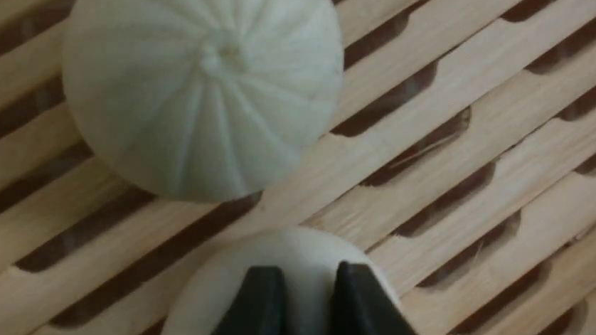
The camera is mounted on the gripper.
<question>What's the spatial distance between pixel (210, 39) and pixel (281, 60) (centimeters)? Leave out the unit.</question>
<answer>1.2</answer>
<question>If I'm looking through this camera, how far away is pixel (501, 156) (centimeters)? Leave out the unit.</question>
<answer>15.1</answer>
<question>What's farther from the viewpoint: pixel (455, 33) or pixel (210, 39)?</question>
<answer>pixel (455, 33)</answer>
<question>So how far away from us is pixel (232, 318) in this picture (centimeters)? Leave out the unit.</question>
<answer>9.5</answer>
<question>What depth does the camera see pixel (485, 63) at (centimeters)? Leave out the unit.</question>
<answer>15.0</answer>
<question>Estimate depth: pixel (447, 121). In centimeters, please. Leave out the unit.</question>
<answer>14.9</answer>
<question>Camera-to-pixel (281, 60) range (centimeters)? Leave out the unit.</question>
<answer>10.2</answer>
